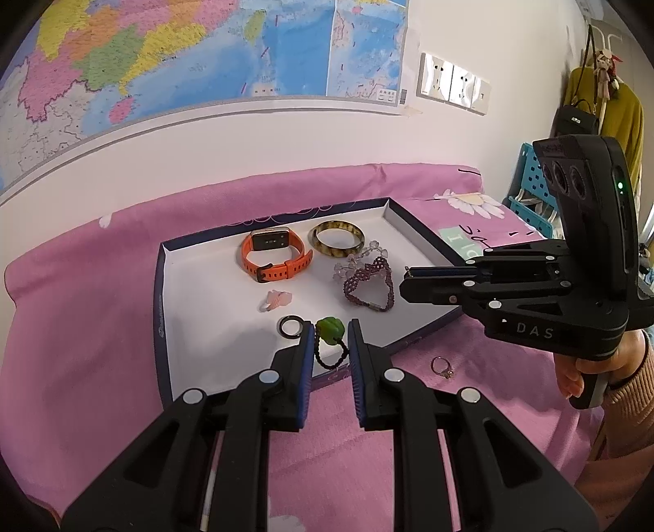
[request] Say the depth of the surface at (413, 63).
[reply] 12.1 inches.
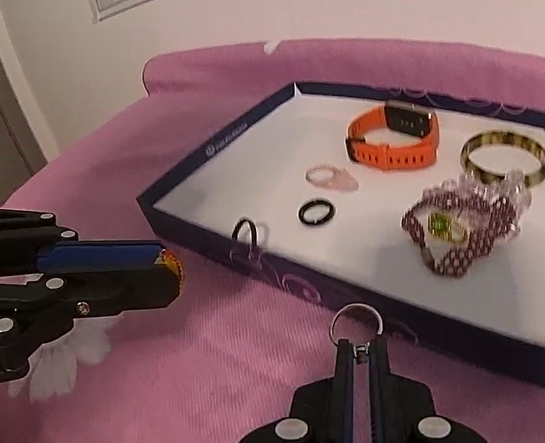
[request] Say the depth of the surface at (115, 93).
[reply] 31.6 inches.
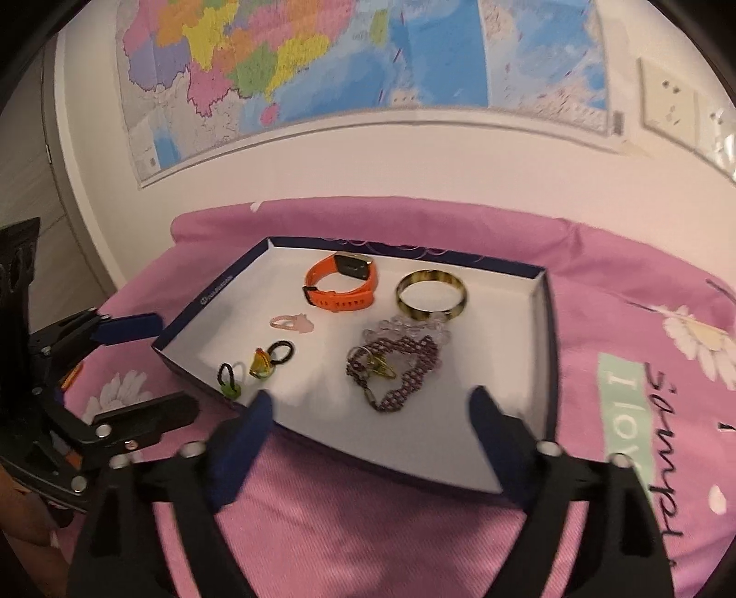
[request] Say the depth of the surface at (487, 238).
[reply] 11.1 inches.
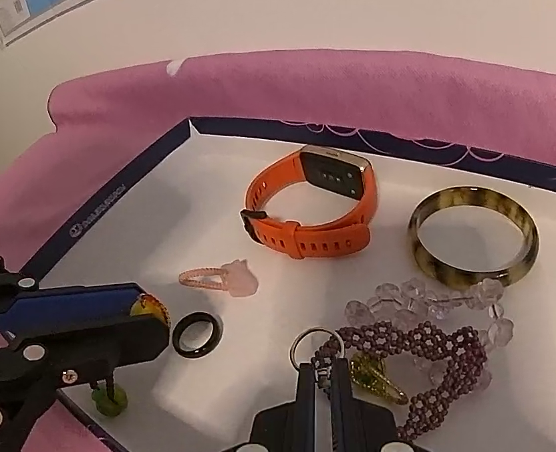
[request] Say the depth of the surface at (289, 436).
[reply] 3.3 inches.
